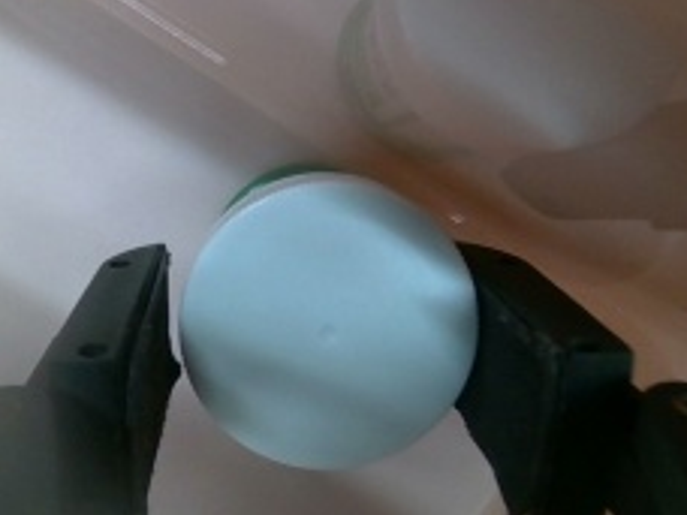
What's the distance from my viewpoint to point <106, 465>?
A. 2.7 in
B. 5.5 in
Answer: A.
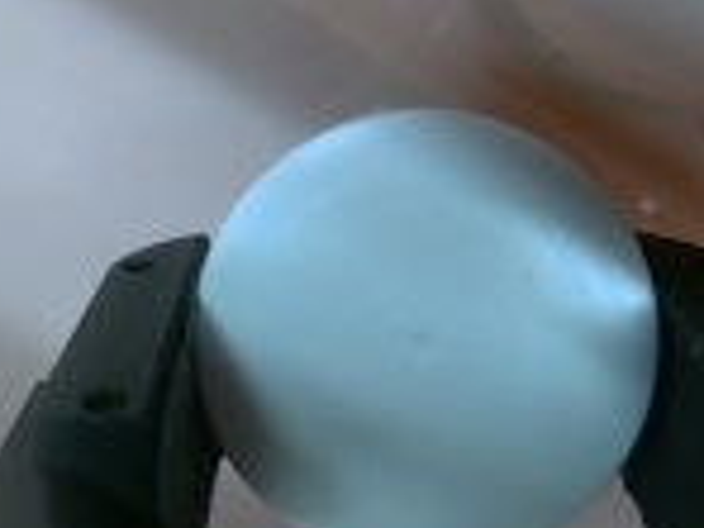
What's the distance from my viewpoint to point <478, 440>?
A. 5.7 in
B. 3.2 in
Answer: B.
